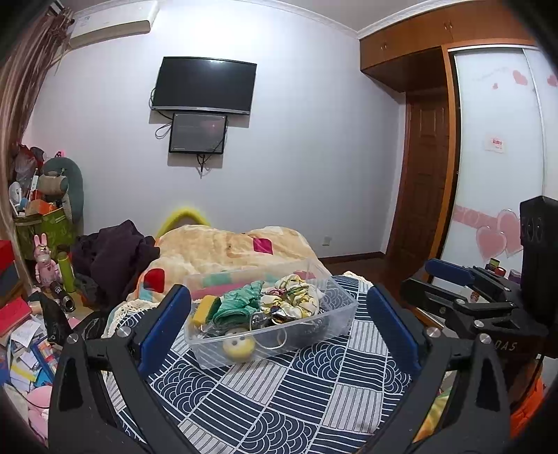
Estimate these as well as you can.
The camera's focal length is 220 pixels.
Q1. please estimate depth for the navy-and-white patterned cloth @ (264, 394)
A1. approximately 22.0 cm

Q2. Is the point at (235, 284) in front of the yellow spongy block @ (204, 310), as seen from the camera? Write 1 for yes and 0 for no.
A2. 0

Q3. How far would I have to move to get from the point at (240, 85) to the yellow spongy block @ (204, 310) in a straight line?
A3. approximately 155.7 cm

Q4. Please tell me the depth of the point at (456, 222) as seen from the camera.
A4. approximately 104.6 cm

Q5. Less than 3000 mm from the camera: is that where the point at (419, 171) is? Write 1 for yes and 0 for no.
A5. 1

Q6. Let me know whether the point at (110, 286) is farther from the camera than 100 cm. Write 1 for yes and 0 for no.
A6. 0

